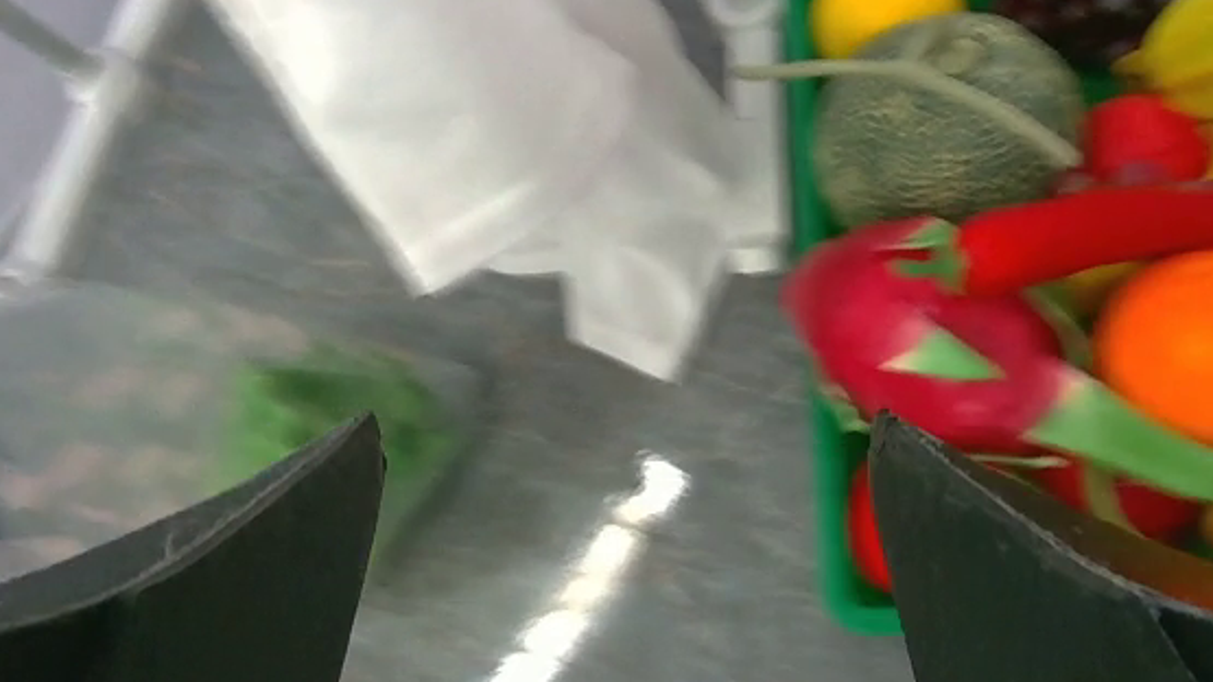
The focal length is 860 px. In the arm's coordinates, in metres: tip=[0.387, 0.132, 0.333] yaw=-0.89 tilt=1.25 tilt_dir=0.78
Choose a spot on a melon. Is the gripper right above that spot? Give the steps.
Melon: pixel (960, 130)
Where the gripper would land: (814, 577)
Error right in the picture ≈ 0.089 m
Error up in the picture ≈ 0.170 m
Picture right, in the arm's axes = (cos(yaw), sin(yaw)) = (cos(-0.89), sin(-0.89)) = (0.629, -0.777)
Picture up, in the arm's axes = (-sin(yaw), cos(yaw)) = (0.777, 0.629)
Move = error right × picture right + error up × picture up = 0.089 × (0.629, -0.777) + 0.170 × (0.777, 0.629) = (0.188, 0.038) m
New position = tip + move = (0.387, 0.132) + (0.188, 0.038) = (0.575, 0.170) m
Distance to move = √(0.188² + 0.038²) = 0.192 m
Lined up (within 0.02 m)? 0.192 ≥ 0.02, so no
